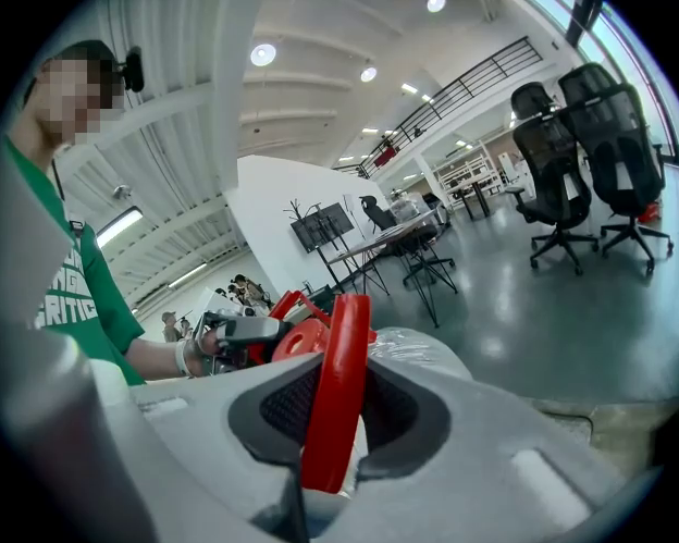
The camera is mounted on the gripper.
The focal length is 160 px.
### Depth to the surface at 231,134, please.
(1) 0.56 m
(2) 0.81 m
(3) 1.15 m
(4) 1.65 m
(3) 1.15 m

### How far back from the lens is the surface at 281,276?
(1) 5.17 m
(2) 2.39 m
(2) 2.39 m

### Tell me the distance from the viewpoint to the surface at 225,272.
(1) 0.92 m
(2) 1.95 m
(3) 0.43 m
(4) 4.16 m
(4) 4.16 m

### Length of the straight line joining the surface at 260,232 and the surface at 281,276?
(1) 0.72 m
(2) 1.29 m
(1) 0.72 m

